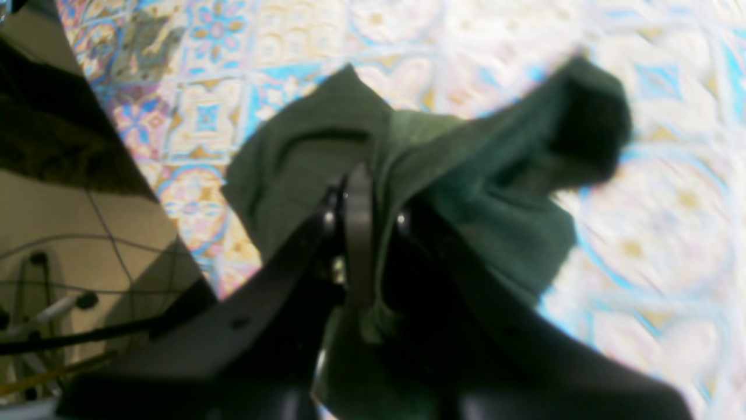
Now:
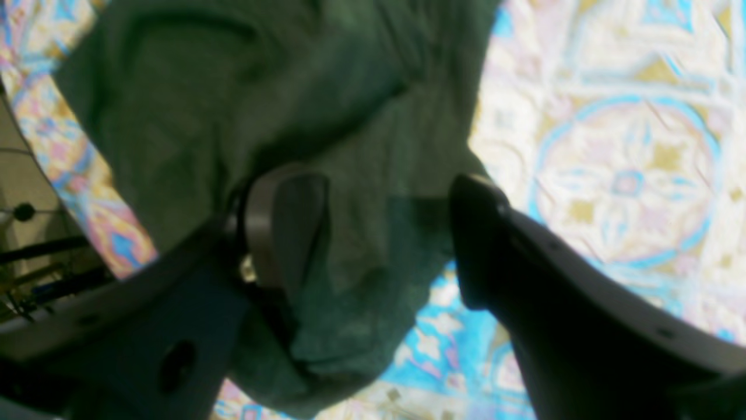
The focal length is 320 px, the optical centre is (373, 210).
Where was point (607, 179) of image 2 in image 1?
[644, 220]
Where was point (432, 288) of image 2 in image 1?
hidden
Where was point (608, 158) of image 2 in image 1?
[640, 205]
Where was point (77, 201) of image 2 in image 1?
[213, 264]
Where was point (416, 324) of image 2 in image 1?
hidden
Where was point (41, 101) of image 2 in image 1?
[188, 189]
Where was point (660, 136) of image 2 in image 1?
[676, 182]
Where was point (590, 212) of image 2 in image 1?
[638, 248]
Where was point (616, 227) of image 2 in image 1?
[661, 259]
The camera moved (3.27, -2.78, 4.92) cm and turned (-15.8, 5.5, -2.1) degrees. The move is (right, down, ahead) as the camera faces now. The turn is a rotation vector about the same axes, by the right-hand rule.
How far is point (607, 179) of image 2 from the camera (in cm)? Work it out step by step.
Same point in image 1: (644, 220)
Lens distortion: small
With the camera's turn undone = (644, 220) rotated by (15.8, -5.5, 2.1) degrees = (602, 142)
Disparity in y = 142 - 179 = -37 px
Pixels from centre = 142 - 210 = -68 px
Depth = (focal length * move down - pixels from centre * move ahead) / disparity = (320 * (-2.78) - (-68) * 4.92) / (-37) = (-889.6 - (-334.56)) / (-37) = -555.04 / (-37) = 15.0 cm
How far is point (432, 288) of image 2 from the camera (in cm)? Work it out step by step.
Same point in image 1: hidden, so can't triangulate
Depth by eye ~ 18.1 cm
